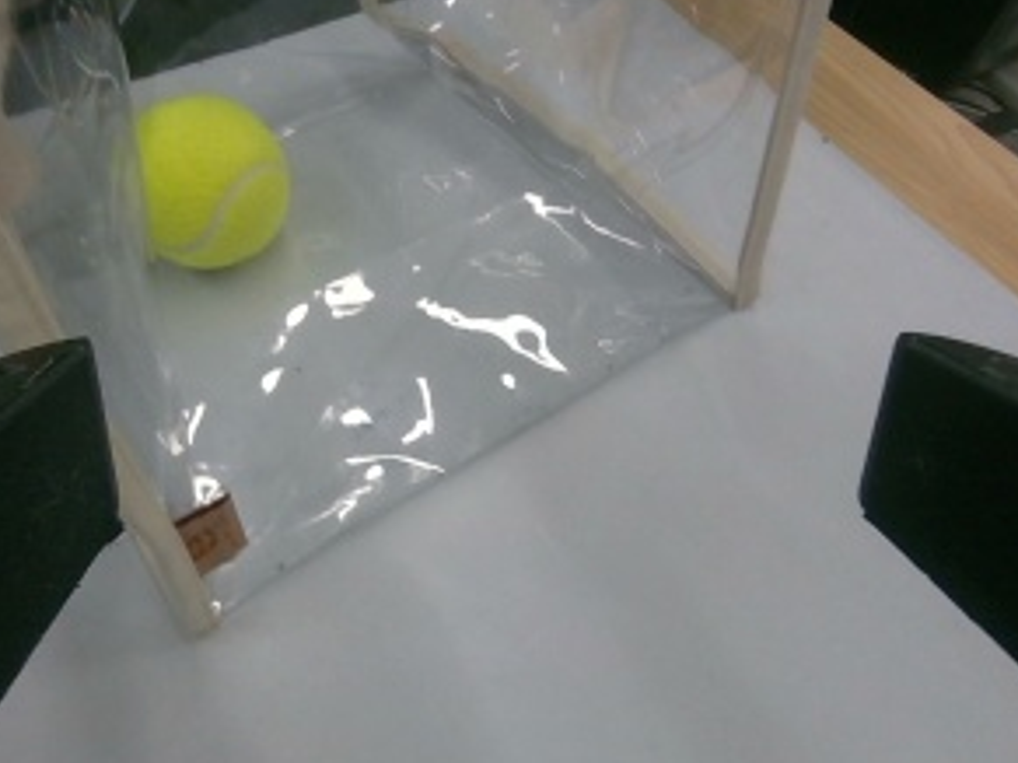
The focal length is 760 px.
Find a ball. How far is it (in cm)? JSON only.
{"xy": [211, 180], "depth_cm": 27.9}
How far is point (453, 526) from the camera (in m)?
0.264
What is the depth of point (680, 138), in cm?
33.3
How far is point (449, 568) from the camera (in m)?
0.256
